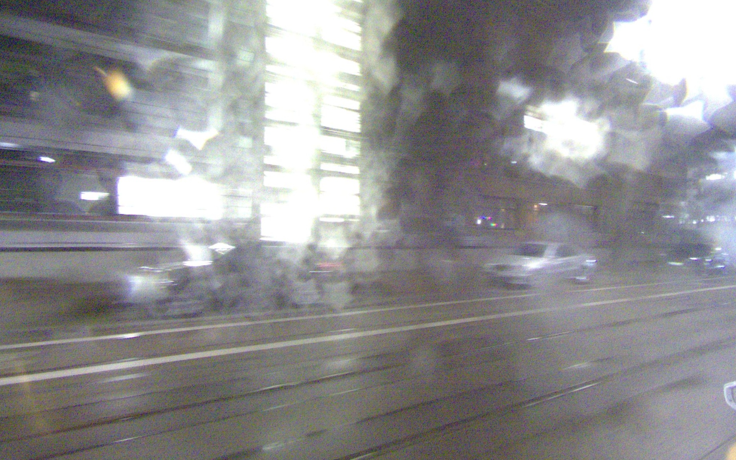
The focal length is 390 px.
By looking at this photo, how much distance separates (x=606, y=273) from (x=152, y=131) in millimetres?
21334

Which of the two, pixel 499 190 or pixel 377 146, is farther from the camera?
pixel 499 190

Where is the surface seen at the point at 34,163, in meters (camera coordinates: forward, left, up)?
(15.79, 13.61, 2.61)

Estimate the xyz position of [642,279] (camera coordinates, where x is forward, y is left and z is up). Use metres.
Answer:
(15.57, -11.02, -1.91)

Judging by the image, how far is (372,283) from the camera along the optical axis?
34.4 feet

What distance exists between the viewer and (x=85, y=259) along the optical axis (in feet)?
33.7

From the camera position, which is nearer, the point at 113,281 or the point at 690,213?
the point at 113,281

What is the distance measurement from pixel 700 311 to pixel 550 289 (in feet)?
12.1

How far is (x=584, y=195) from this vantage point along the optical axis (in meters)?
37.9

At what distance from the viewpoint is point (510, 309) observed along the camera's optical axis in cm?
825

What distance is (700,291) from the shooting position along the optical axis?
11.5 meters

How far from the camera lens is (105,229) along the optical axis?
1777cm

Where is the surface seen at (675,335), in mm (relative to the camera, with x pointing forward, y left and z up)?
(6286, -4997, -1647)

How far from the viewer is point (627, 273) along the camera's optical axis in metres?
16.0

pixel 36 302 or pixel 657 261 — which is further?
pixel 657 261

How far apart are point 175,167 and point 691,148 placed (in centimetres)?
2797

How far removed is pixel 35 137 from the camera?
16.5 metres

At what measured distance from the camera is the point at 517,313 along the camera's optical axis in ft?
25.7

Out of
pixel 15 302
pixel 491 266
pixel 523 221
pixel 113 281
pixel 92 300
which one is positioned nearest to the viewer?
pixel 15 302

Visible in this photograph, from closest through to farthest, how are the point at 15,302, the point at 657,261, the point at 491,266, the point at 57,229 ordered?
the point at 15,302, the point at 491,266, the point at 57,229, the point at 657,261

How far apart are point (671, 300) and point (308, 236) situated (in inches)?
573

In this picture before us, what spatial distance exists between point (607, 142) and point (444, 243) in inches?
338

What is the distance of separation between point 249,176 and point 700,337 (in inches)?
603
